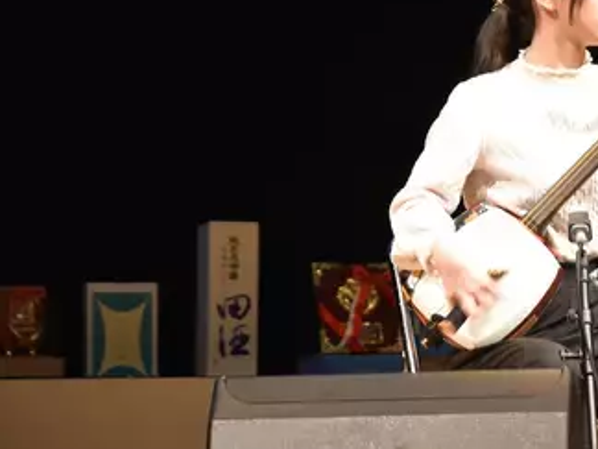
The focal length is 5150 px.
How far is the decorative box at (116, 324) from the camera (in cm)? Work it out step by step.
Edges: (120, 282), (120, 377)
True span ≈ 22.1 cm
Apparent span = 377 - 282 = 95 px
Distance from the camera = focal length * true span / apparent span = 5150 * 22.1 / 95 = 1198.1 cm
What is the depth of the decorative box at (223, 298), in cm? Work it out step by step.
Edges: (229, 221), (226, 376)
True span ≈ 36.1 cm
Apparent span = sqrt((229 - 226)^2 + (376 - 221)^2) = 155 px
Distance from the camera = focal length * true span / apparent span = 5150 * 36.1 / 155 = 1199.5 cm
